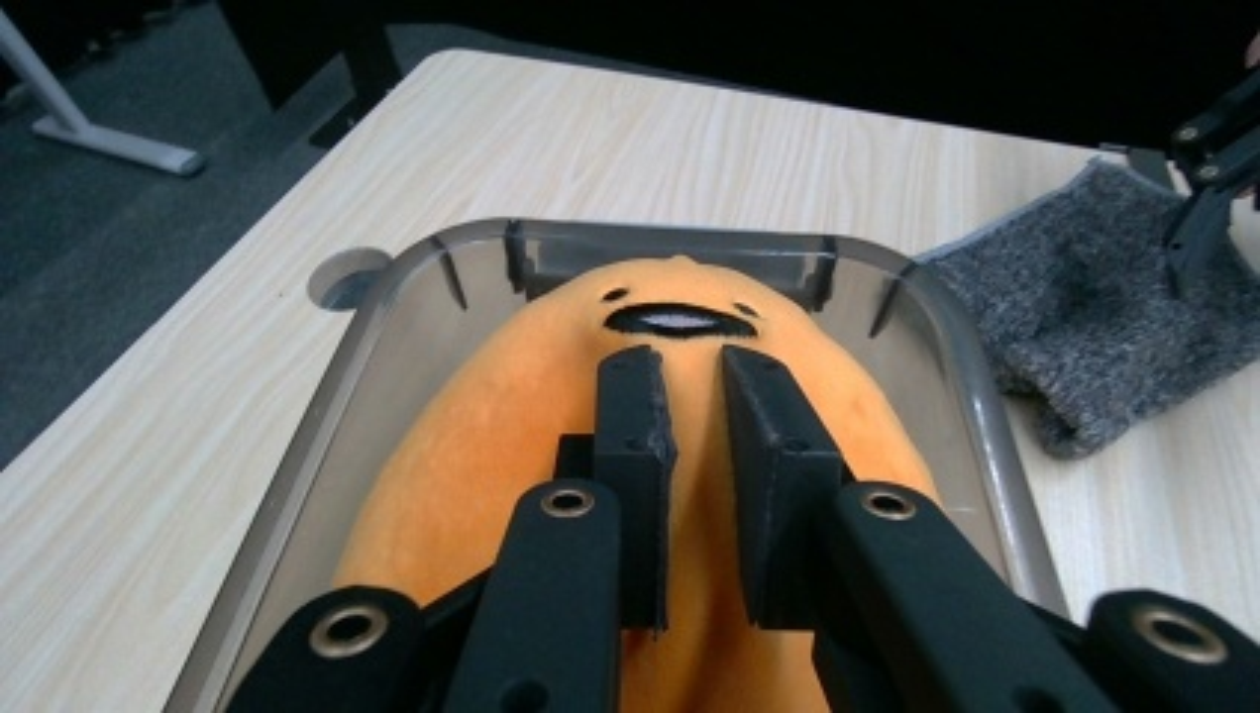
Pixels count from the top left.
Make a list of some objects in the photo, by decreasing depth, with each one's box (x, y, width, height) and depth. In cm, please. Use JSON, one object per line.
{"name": "gray cloth", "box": [918, 160, 342, 298], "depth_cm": 31.2}
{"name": "clear plastic bin", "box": [169, 220, 898, 490], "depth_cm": 18.9}
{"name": "orange plush toy", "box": [336, 258, 600, 455], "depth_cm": 11.5}

